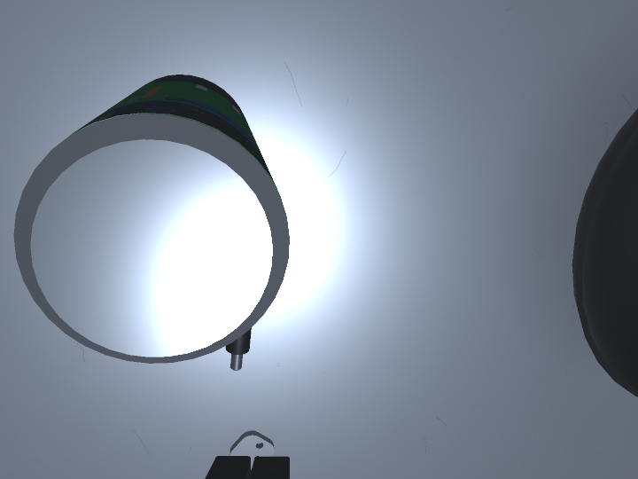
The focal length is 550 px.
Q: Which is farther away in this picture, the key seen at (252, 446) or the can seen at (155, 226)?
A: key
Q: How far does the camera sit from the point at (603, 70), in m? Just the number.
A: 0.25
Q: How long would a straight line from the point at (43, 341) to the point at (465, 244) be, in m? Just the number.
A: 0.20
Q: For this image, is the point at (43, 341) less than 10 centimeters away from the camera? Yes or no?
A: No.
